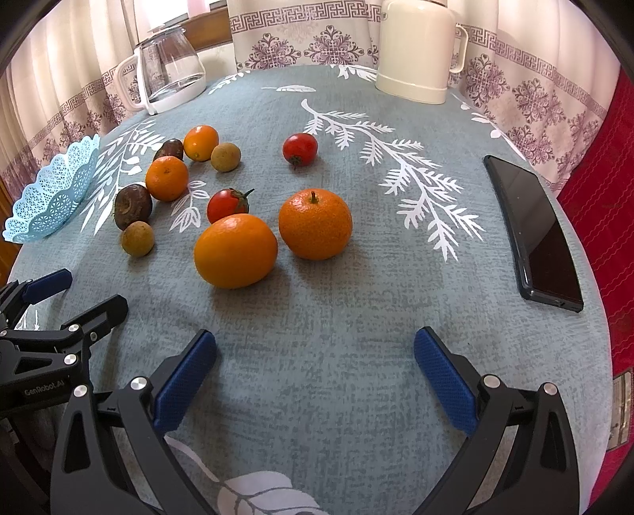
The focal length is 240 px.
Question: Which of point [427, 372] and point [438, 142] is the camera farther from?
Answer: point [438, 142]

Question: Does point [447, 306] or point [360, 446] sit farther from the camera?
Answer: point [447, 306]

Question: How far is point [446, 317] from where the picture was taken? Use inches.
Answer: 4.4

Question: How long would a straight line from point [438, 142] to point [309, 380] be? Use inches.
Answer: 9.9

Question: What is the true 3D distance from point [446, 317] to point [447, 306]? Use inches.
Answer: 0.3

